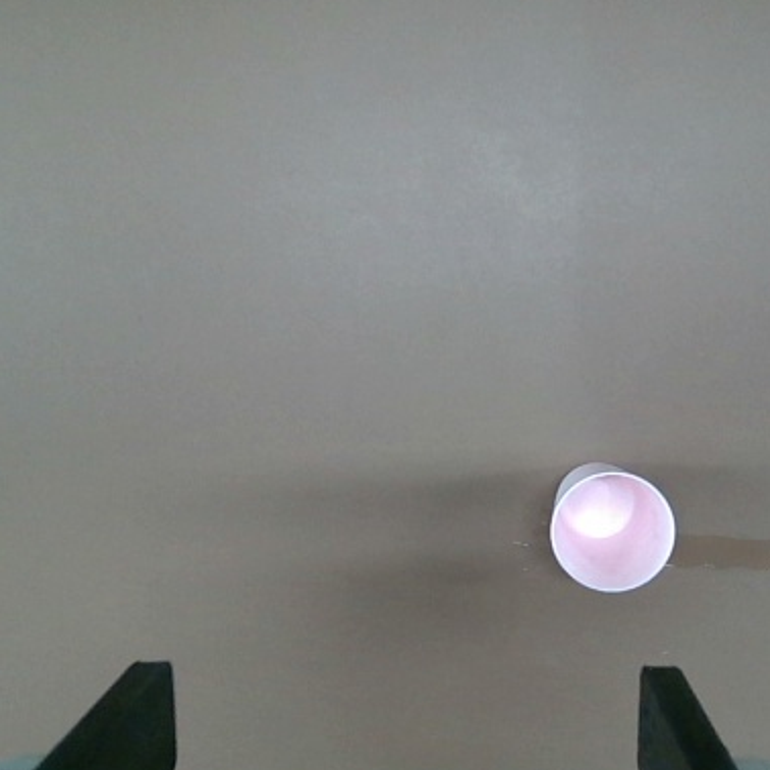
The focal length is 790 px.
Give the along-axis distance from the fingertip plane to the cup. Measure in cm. Roughly 39.4 cm ahead of the tips.
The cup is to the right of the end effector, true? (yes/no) yes
